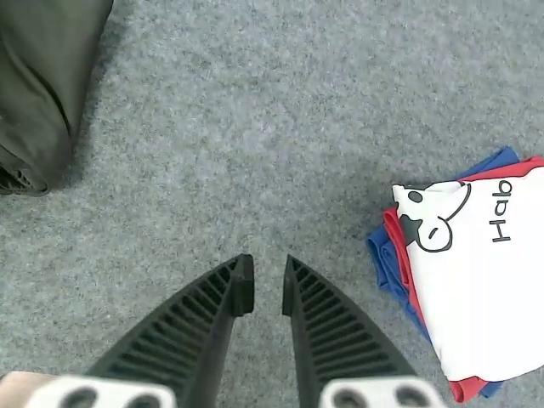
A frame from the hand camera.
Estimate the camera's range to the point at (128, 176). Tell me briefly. Depth: 277 mm.
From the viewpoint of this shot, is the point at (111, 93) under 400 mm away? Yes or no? yes
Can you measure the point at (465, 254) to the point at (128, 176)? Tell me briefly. Around 249 mm.
